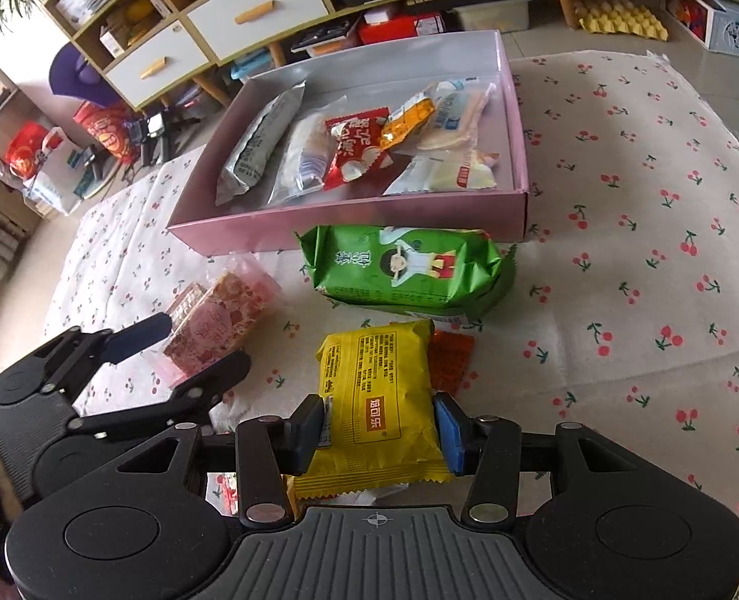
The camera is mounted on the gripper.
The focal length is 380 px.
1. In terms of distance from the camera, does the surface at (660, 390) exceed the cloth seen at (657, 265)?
nope
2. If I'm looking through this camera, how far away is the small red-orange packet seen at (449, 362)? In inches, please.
7.3 inches
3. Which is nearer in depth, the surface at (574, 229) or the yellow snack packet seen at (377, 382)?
the yellow snack packet seen at (377, 382)
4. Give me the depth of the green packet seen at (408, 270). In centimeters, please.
16.9 centimeters
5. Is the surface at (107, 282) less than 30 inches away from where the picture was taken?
yep
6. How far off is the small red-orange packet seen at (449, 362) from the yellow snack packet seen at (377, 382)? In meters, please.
0.065 meters
